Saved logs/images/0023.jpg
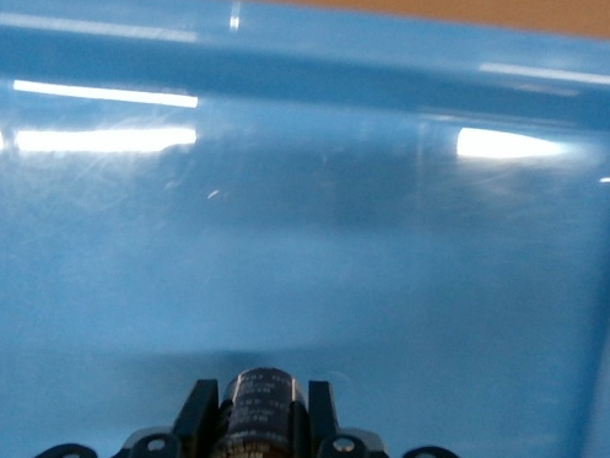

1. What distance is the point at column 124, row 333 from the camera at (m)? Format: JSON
{"value_m": 0.176}
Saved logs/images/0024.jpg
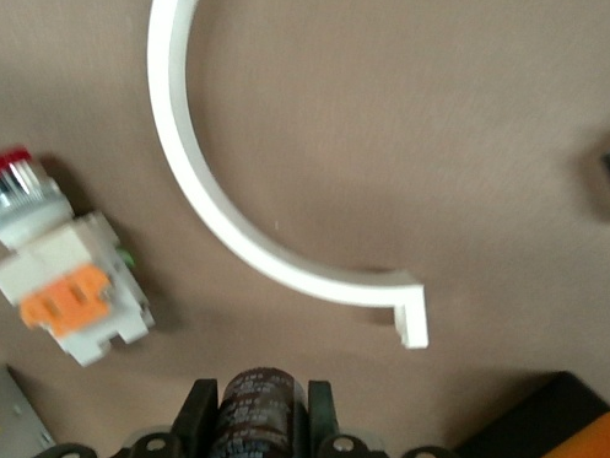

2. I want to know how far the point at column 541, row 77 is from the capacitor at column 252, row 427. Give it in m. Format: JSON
{"value_m": 0.159}
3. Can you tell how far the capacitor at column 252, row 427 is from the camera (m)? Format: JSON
{"value_m": 0.126}
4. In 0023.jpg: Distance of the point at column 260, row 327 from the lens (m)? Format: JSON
{"value_m": 0.181}
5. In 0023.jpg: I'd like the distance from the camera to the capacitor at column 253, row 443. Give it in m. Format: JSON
{"value_m": 0.119}
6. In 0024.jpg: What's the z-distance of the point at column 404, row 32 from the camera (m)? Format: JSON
{"value_m": 0.175}
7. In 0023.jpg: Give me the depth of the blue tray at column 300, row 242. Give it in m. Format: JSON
{"value_m": 0.178}
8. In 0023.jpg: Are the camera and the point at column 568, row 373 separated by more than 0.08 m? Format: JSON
{"value": true}
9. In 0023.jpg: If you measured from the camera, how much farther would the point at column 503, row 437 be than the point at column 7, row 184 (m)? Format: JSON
{"value_m": 0.036}
